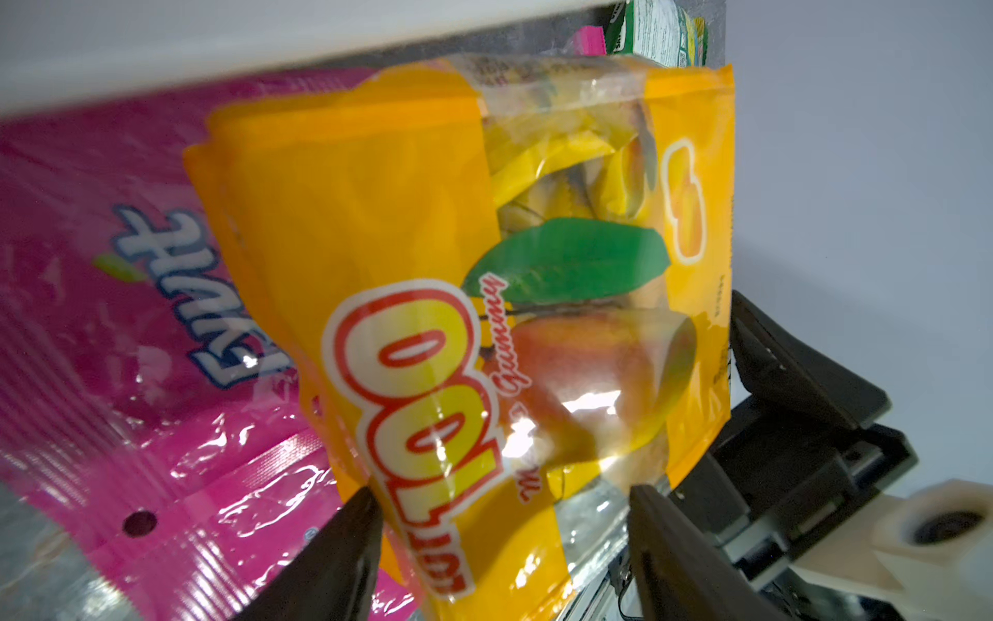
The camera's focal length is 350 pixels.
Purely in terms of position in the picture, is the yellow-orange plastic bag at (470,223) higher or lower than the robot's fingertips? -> higher
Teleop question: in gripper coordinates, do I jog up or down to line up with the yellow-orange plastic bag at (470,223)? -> up
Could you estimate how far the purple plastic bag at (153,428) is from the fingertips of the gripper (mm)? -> approximately 103 mm
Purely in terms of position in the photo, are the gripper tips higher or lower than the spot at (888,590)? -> higher
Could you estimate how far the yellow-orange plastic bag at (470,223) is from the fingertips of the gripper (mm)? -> approximately 71 mm
